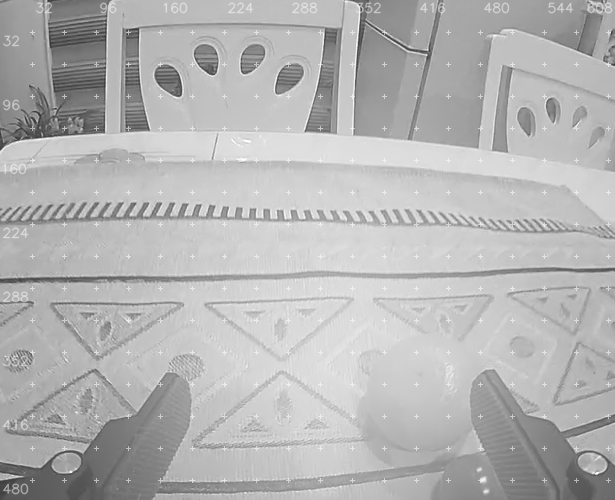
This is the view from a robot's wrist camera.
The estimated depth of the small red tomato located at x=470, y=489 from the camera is 5.7 in.
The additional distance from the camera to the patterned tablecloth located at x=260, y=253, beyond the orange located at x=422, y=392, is 4.3 in.
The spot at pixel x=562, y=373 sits 8.9 in from the camera.
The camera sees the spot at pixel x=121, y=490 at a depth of 2.8 in.
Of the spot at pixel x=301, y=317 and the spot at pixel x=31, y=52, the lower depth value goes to the spot at pixel x=301, y=317.
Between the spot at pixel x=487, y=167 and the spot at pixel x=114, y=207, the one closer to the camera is the spot at pixel x=114, y=207.
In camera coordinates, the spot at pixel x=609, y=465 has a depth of 2.5 in.
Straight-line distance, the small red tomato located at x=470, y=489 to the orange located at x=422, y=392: 1.9 in.
